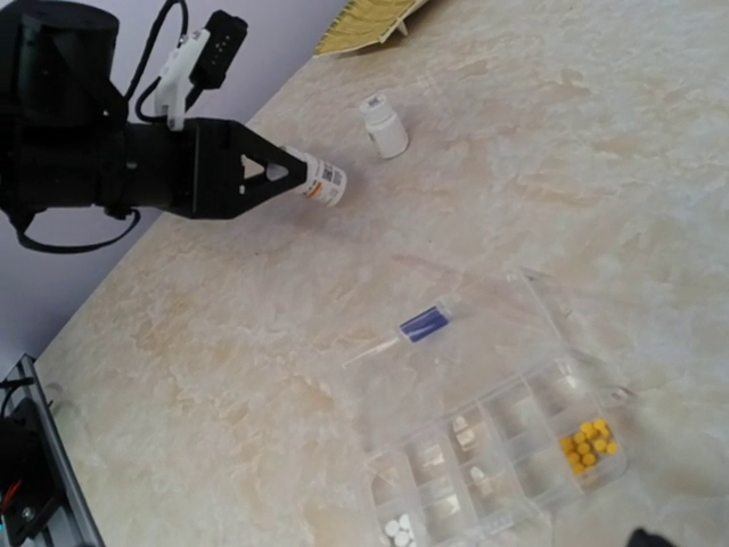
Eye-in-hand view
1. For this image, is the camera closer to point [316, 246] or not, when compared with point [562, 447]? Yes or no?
No.
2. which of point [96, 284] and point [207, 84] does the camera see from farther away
Point [96, 284].
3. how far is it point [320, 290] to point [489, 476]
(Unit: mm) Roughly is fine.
208 mm.
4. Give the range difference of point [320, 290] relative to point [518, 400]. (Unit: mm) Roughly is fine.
148 mm.
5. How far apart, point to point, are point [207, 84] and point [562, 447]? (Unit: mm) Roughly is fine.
318 mm.
